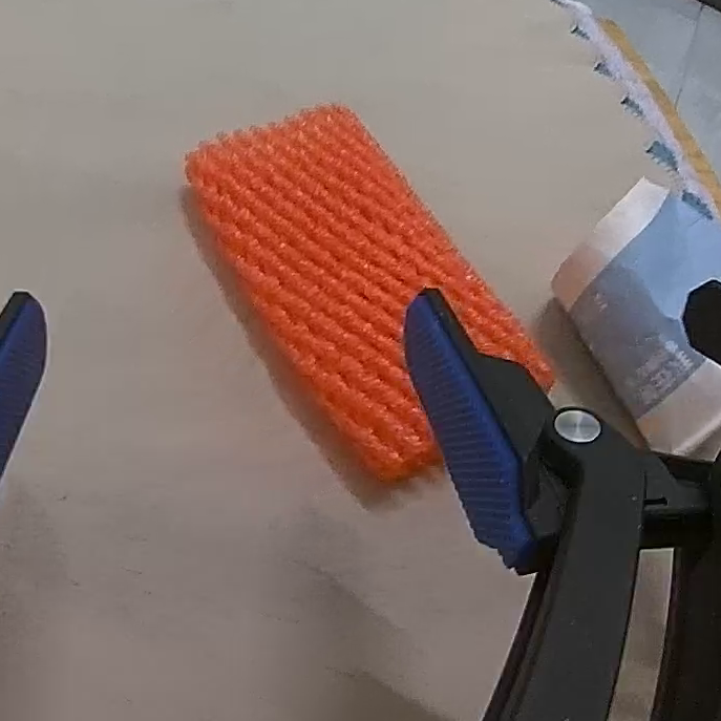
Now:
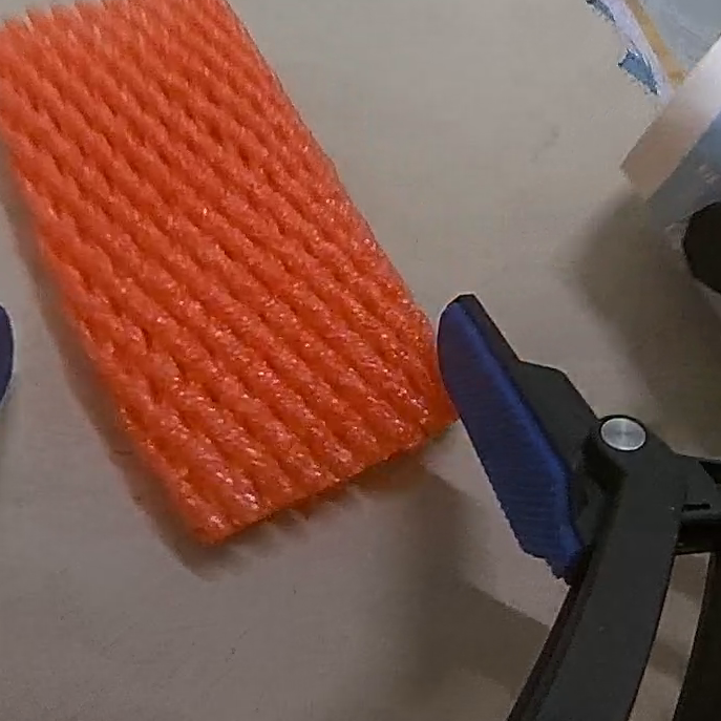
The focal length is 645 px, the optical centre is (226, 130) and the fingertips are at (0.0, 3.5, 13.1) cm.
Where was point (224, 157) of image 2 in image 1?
[374, 230]
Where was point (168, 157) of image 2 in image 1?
[336, 232]
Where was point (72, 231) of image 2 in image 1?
[277, 286]
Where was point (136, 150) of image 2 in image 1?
[314, 229]
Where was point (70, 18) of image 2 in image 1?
[249, 140]
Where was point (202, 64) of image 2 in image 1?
[351, 168]
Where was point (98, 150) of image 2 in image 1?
[287, 231]
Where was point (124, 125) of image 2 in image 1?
[303, 213]
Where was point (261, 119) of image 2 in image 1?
[396, 203]
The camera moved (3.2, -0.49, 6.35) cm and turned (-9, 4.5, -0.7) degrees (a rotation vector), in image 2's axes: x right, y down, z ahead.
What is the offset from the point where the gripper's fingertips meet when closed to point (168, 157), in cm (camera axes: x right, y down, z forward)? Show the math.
In image 1: (336, 232)
Lens distortion: small
Without the rotation = (336, 232) rotated by (9, -4.5, 0.7) degrees = (283, 130)
Parallax in x = 283 − 168 = 115 px
Pixels from centre = 283 − 226 = 57 px
Depth = (focal length × move right − pixels from centre × move ahead) ÷ parallax = (645 × 3.2 − 57 × 6.35) ÷ 115 = (2064 − 361.95) ÷ 115 = 1702.05 ÷ 115 = 14.8 cm
Right of the camera = (x − centre x) × depth ÷ focal length = (168 − 226) × 14.8 ÷ 645 = -1.3 cm
Down from the camera = (y − centre y) × depth ÷ focal length = (157 − 130) × 14.8 ÷ 645 = 0.6 cm
From the fingertips = (right, down, depth) − fingertips = (-1.3, 0.6, 14.8) − (0.0, 3.5, 13.1) = (-1.3, -2.9, 1.7) cm
Is that point where the fingertips would close? no
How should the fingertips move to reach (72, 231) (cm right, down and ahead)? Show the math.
In image 1: (277, 286)
Lens distortion: small
Without the rotation = (277, 286) rotated by (9, -4.5, 0.7) degrees = (224, 182)
Parallax in x = 224 − 72 = 152 px
Pixels from centre = 224 − 226 = -2 px
Depth = (focal length × move right − pixels from centre × move ahead) ÷ parallax = (645 × 3.2 − (-2) × 6.35) ÷ 152 = (2064 − (-12.7)) ÷ 152 = 2076.7 ÷ 152 = 13.7 cm
Right of the camera = (x − centre x) × depth ÷ focal length = (72 − 226) × 13.7 ÷ 645 = -3.3 cm
Down from the camera = (y − centre y) × depth ÷ focal length = (231 − 130) × 13.7 ÷ 645 = 2.1 cm
From the fingertips = (right, down, depth) − fingertips = (-3.3, 2.1, 13.7) − (0.0, 3.5, 13.1) = (-3.3, -1.4, 0.6) cm
Is that point where the fingertips would close? maybe
